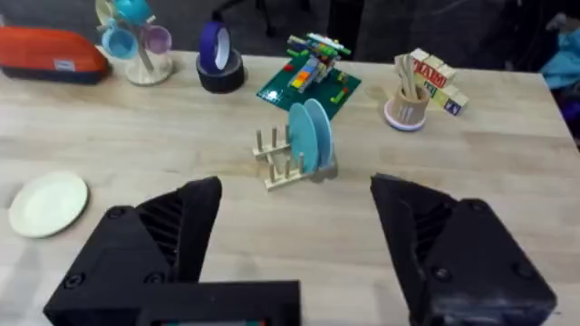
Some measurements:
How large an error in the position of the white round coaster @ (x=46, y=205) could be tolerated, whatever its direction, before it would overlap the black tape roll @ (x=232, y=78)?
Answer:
around 0.273 m
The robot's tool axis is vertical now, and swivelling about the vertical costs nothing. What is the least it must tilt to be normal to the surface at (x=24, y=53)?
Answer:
around 75 degrees
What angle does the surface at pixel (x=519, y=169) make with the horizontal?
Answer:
around 0 degrees
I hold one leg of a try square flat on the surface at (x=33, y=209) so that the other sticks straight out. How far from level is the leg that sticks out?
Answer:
around 88 degrees
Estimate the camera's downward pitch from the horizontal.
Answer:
around 58 degrees
